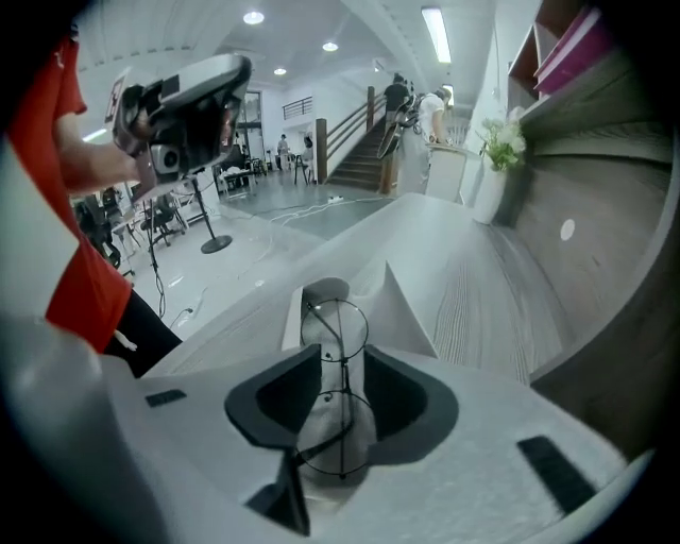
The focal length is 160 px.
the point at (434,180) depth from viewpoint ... 120.2 cm.
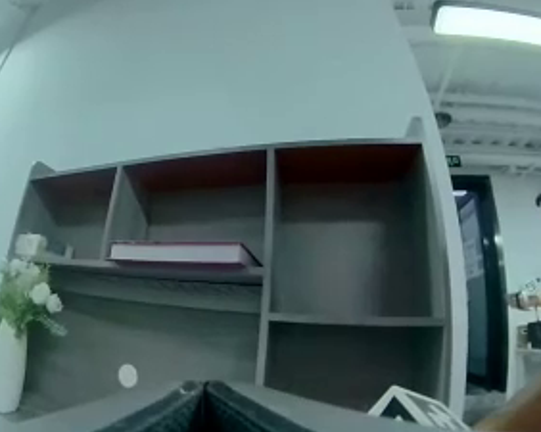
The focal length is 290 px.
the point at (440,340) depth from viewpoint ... 37.2 cm.
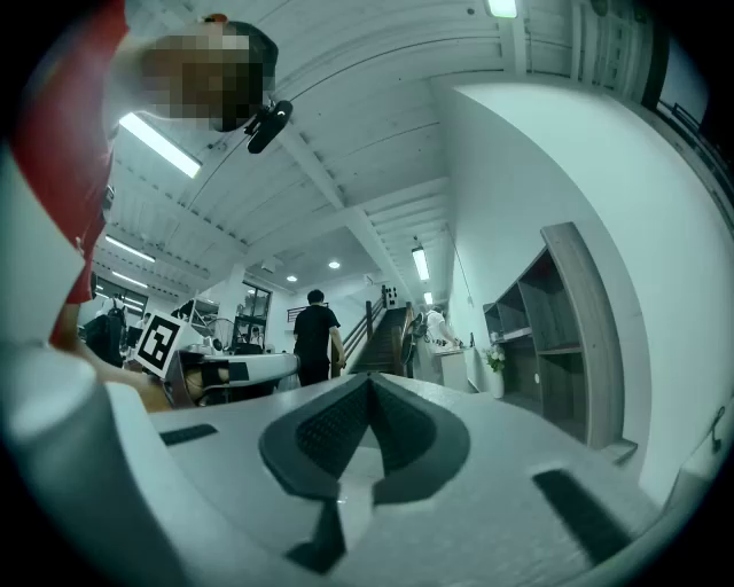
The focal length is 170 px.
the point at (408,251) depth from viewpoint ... 317.8 cm.
